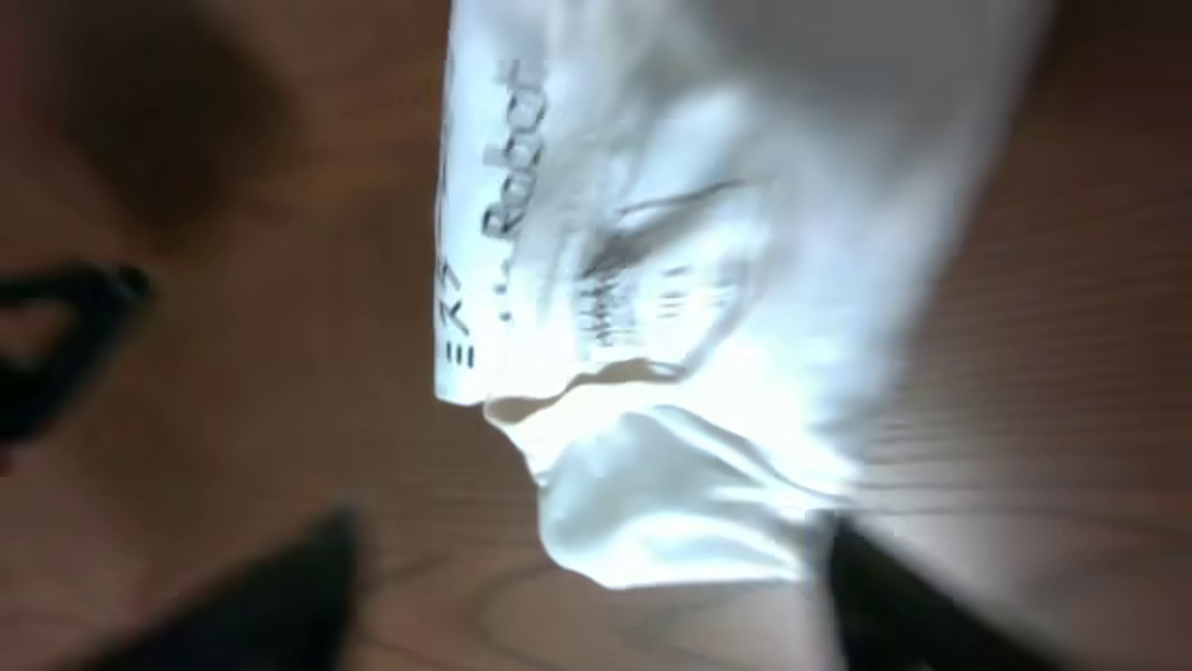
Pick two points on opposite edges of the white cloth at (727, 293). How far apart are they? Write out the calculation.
True size ≈ 15.4 cm
Endpoints: (438, 293), (926, 293)
Size in the image = 926 − 438 = 488 px
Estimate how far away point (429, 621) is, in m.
0.327
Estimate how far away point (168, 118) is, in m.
0.289
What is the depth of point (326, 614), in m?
0.072
